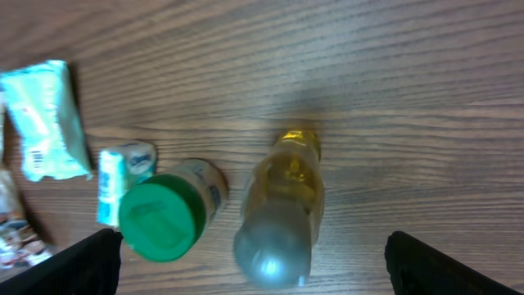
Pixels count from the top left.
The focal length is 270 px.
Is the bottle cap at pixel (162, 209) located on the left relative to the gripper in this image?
Yep
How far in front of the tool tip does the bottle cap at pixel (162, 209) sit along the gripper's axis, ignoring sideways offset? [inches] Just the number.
3.5
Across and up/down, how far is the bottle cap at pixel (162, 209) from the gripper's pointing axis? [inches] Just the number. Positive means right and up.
-2.9, -2.2
